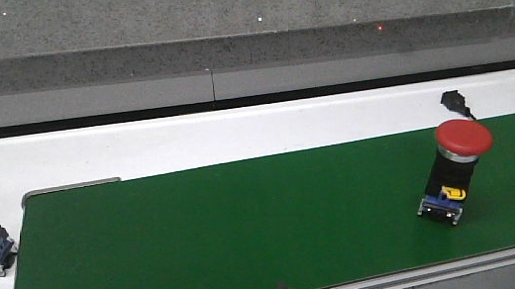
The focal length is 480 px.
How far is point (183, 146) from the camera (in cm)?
55.8
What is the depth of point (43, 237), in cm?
37.2
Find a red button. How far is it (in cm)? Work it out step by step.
Position in the image: (464, 138)
Opposite edges: (437, 138), (492, 138)
Span in pixels = 492 − 437 = 55 px
Actual span ≈ 3.6 cm
Distance = focal length × actual span / span in pixels = 480 × 3.6 / 55 = 31.4 cm
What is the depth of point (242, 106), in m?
0.617
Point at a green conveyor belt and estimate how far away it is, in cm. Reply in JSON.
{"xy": [121, 256], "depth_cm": 35.9}
